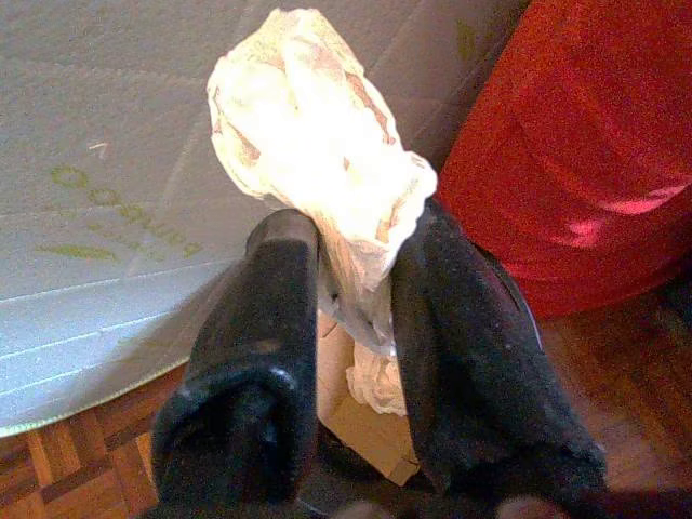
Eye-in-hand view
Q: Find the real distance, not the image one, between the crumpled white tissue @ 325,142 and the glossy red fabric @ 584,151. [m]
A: 0.203 m.
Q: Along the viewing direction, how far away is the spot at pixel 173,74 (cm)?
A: 20.4 cm.
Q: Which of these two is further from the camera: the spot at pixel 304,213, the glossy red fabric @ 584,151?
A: The glossy red fabric @ 584,151.
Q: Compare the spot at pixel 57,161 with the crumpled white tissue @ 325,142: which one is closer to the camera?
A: The crumpled white tissue @ 325,142.
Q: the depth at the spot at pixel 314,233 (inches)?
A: 3.2 in.
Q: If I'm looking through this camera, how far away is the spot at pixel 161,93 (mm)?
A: 210 mm.
